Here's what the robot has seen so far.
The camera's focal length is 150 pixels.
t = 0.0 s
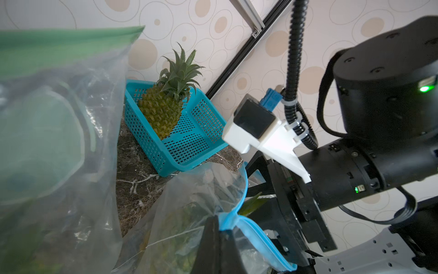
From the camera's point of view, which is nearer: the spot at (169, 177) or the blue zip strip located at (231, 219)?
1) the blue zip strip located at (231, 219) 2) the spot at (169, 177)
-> 1)
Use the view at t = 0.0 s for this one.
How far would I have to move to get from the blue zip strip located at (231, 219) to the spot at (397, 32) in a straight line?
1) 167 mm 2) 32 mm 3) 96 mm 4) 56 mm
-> 1)
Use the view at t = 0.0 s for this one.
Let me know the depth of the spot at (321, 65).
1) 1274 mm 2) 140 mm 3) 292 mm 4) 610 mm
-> 4)
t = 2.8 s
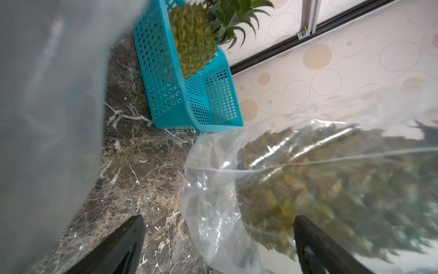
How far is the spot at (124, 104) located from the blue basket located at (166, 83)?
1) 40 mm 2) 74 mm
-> 2)
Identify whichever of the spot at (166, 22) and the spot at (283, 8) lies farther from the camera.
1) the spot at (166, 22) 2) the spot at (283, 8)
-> 2)
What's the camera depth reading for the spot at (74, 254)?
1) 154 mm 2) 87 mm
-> 1)
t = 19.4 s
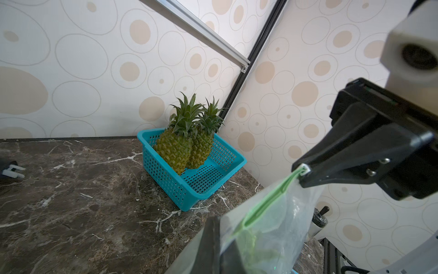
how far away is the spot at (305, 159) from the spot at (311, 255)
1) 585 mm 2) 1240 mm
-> 1)
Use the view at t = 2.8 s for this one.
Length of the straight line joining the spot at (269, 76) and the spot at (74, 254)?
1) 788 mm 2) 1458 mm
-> 1)
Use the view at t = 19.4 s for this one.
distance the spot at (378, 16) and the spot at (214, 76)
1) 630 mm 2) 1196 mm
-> 1)
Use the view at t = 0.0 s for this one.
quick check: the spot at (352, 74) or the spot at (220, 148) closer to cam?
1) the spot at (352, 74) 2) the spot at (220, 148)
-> 1)
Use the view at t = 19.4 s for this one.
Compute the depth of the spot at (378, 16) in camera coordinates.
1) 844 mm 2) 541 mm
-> 2)
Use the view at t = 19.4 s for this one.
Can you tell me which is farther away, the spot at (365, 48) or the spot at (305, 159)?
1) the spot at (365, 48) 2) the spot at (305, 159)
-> 1)
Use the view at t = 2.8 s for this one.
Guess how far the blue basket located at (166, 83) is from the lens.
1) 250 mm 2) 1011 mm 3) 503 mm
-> 1)
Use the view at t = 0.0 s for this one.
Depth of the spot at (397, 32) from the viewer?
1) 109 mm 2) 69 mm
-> 1)
